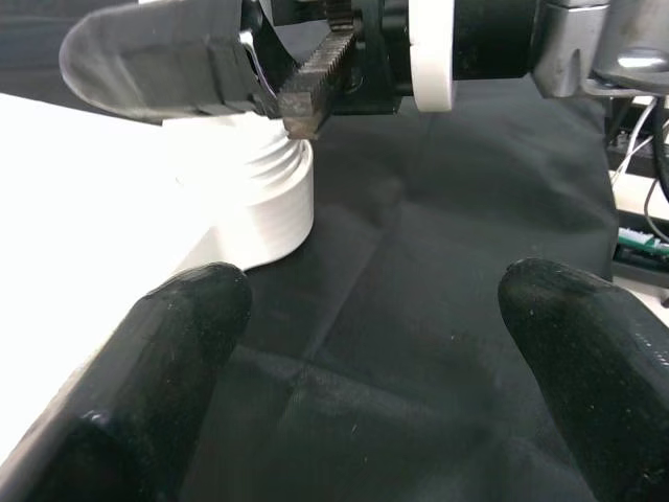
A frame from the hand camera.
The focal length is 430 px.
Q: Give me the range from the camera to the surface at [298, 228].
A: 174 mm.
Q: How far back is the surface at [460, 222] relative to the ribbed collar near [257, 194], as seen by the camera?
A: 31 mm.
Q: what is distance between the ribbed collar near [257, 194] and the surface at [455, 292]
A: 81 mm.
Q: camera to the surface at [502, 438] distance pls
A: 120 mm.
Q: Work out whether the surface at [402, 145] or the surface at [213, 356] is the more distant one.
A: The surface at [402, 145].
Q: Okay, the surface at [371, 175] versus the surface at [455, 292]: which one's closer to the camera?
A: The surface at [455, 292].
